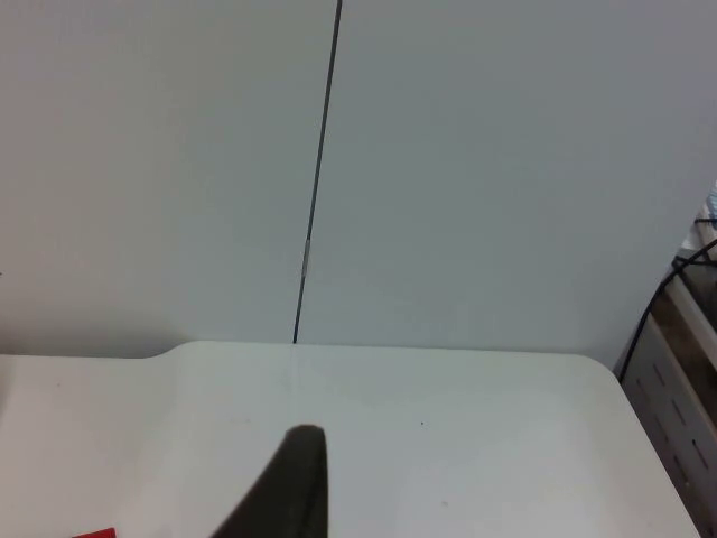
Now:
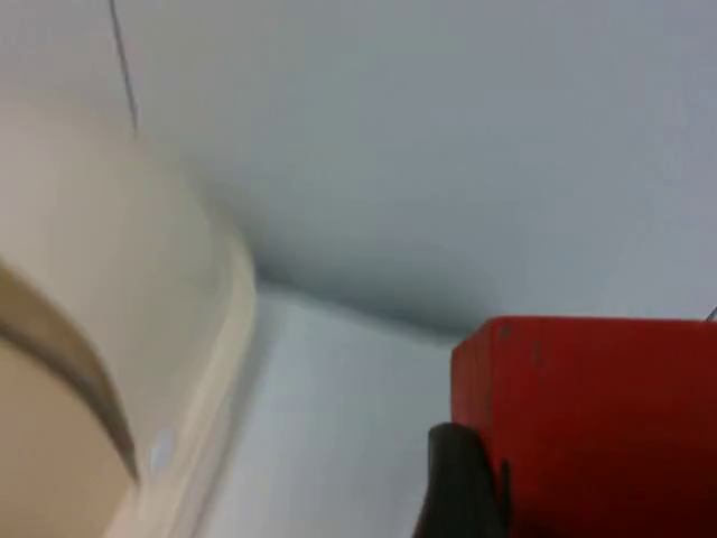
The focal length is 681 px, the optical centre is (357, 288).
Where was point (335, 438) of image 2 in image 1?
[72, 417]
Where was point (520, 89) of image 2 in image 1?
[129, 146]
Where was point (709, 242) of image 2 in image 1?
[276, 221]
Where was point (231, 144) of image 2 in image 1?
out of view
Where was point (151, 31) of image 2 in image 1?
out of view
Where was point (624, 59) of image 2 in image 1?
[179, 121]
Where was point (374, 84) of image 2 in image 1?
[37, 157]
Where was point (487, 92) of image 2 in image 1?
[111, 151]
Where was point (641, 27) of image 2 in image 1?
[179, 102]
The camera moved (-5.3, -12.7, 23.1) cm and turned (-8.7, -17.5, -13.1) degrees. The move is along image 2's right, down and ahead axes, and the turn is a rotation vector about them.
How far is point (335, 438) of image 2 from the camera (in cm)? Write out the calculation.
In image 1: (72, 417)
Lens distortion: small
Corrected for the turn = (72, 417) rotated by (8.7, 17.5, 13.1) degrees = (287, 267)
Disparity in y = 267 - 438 = -171 px
Pixels from centre = 267 - 288 = -21 px
Depth = (focal length * move down - pixels from centre * move ahead) / disparity = (681 * (-12.7) - (-21) * 23.1) / (-171) = (-8648.7 - (-485.1)) / (-171) = -8163.6 / (-171) = 47.7 cm
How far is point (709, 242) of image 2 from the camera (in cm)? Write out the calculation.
In image 1: (276, 221)
Lens distortion: small
Corrected for the turn = (276, 221) rotated by (8.7, 17.5, 13.1) degrees = (516, 119)
Disparity in x = 516 - 709 = -193 px
Pixels from centre = 516 - 357 = 159 px
Depth = (focal length * move right - pixels from centre * move ahead) / disparity = (681 * (-5.3) - 159 * 23.1) / (-193) = (-3609.3 - 3672.9) / (-193) = -7282.2 / (-193) = 37.7 cm
